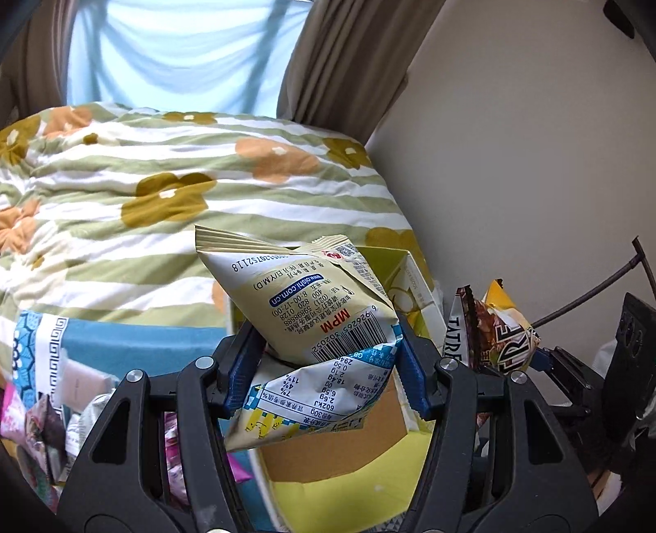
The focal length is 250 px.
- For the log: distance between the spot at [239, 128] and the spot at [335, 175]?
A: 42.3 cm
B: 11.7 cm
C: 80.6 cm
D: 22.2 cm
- A
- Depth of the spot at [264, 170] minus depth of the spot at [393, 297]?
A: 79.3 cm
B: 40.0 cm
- B
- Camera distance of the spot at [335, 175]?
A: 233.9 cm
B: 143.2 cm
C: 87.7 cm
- C
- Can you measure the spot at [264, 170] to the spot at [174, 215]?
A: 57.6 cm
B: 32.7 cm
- B
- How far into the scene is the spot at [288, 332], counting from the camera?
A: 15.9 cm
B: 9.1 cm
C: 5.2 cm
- B
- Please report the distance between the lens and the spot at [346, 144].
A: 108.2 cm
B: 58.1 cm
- A
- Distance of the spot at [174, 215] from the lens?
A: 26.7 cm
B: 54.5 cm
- B
